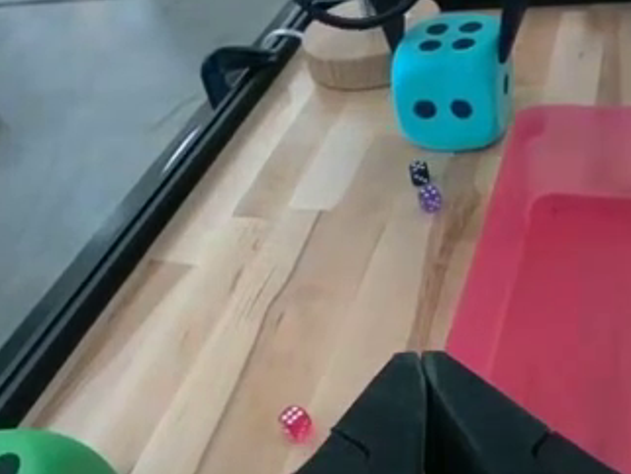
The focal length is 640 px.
the tiny purple die at (430, 196) axial distance ahead of gripper (millimetres): 353
fingertip-to-teal die at (451, 79) distance (millimetres): 388
fingertip offset to the bright green die at (8, 471) (millimetres; positive means right and up and forward): (-168, -126, +133)
end effector lateral offset to the tiny purple die at (430, 196) (millimetres; use signs: + is right): +36
